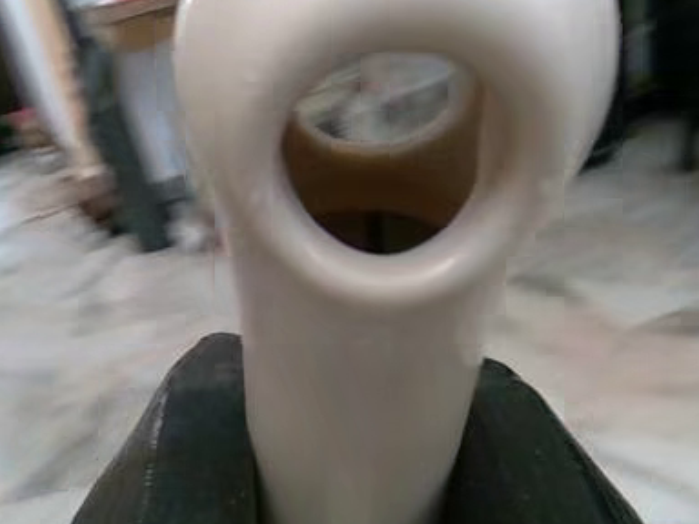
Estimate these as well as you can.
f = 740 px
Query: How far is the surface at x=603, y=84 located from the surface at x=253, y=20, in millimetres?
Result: Roughly 36 mm
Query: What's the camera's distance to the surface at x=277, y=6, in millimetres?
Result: Roughly 61 mm
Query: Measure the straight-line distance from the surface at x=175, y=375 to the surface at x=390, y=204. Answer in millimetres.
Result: Roughly 33 mm
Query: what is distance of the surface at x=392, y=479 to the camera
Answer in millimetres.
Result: Roughly 65 mm
